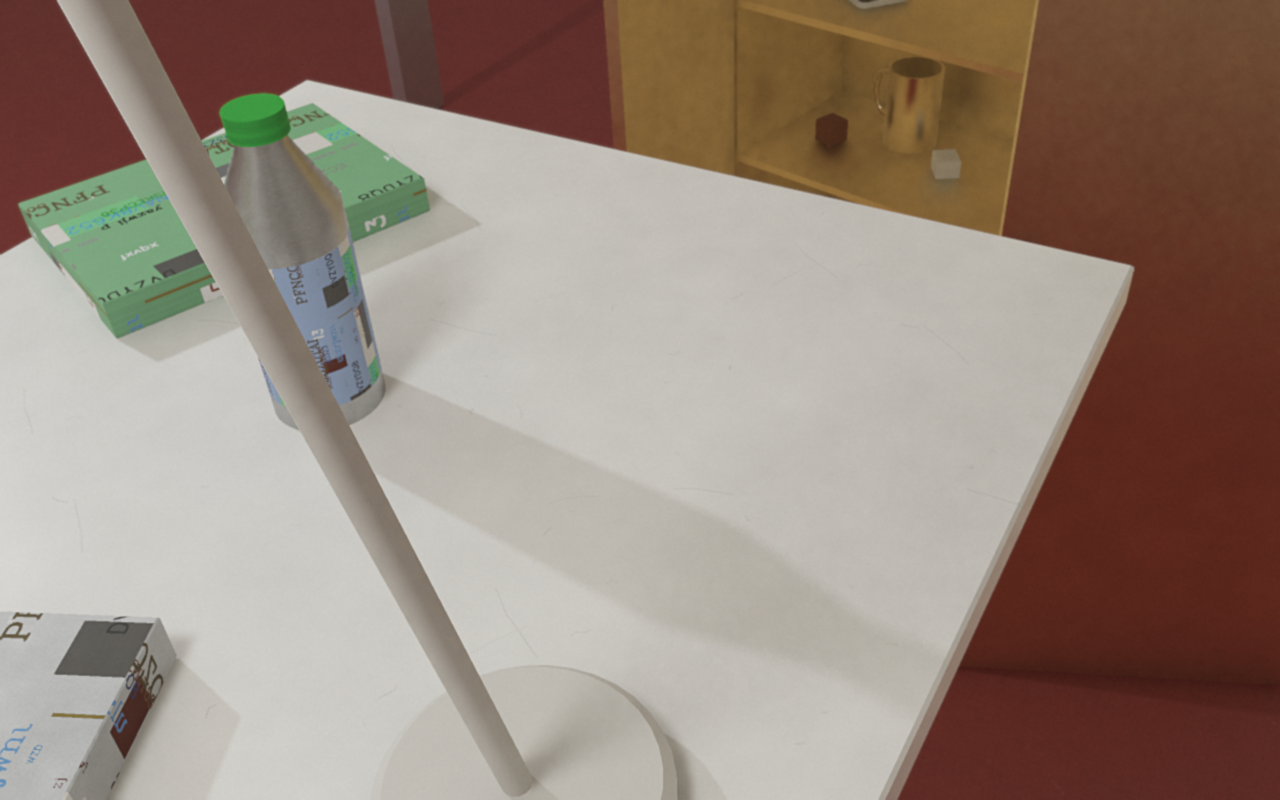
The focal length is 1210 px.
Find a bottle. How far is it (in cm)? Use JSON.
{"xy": [304, 251], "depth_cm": 58.8}
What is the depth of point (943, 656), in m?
0.515
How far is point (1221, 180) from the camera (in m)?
1.093
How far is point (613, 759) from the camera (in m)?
0.463
